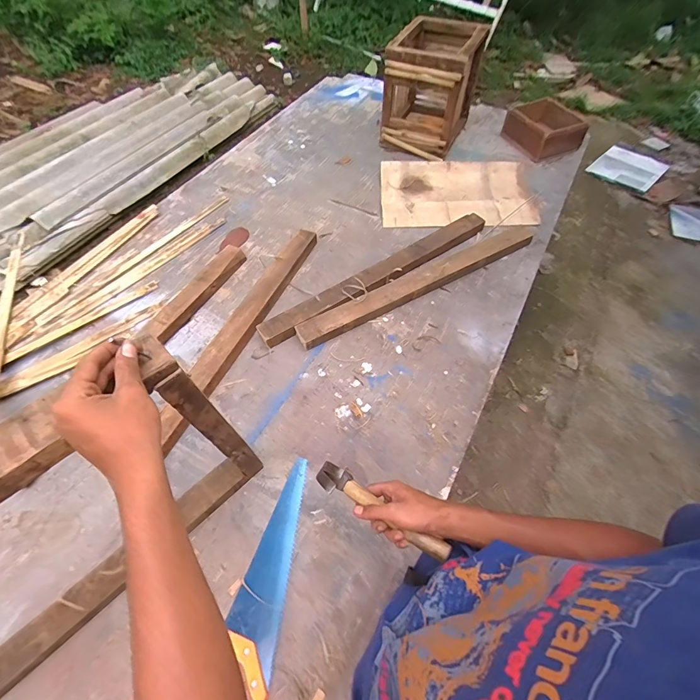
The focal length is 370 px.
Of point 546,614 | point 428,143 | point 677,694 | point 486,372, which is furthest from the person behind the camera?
point 428,143

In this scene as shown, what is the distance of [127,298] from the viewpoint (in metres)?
1.034

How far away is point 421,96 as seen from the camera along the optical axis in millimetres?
1519

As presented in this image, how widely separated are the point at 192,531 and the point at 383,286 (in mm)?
705

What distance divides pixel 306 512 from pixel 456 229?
874 millimetres

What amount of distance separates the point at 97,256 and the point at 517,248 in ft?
4.137

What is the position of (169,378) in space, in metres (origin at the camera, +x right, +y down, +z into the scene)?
(-0.202, 0.031, 0.414)

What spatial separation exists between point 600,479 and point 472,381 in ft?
3.178

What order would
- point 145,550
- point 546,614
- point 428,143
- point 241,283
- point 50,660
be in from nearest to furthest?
point 546,614 → point 145,550 → point 50,660 → point 241,283 → point 428,143

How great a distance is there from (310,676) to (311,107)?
6.147 feet

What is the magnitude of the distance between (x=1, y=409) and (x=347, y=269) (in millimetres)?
883

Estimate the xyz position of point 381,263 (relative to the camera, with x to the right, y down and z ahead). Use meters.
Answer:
(0.087, -0.243, 1.041)

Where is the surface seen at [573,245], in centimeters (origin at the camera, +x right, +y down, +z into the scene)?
(126.0, -59.0, 208.8)

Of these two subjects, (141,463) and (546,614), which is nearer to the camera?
(546,614)

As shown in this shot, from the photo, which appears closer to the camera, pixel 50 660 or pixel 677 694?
pixel 677 694

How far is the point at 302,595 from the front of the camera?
652 millimetres

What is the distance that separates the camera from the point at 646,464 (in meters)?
1.436

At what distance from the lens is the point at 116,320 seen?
99.5cm

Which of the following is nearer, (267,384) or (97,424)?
(97,424)

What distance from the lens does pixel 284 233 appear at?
118.3 centimetres

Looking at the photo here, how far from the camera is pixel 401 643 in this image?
1.134 ft

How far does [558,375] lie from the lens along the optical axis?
5.526ft

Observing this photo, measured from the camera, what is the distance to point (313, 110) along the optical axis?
159.6 cm
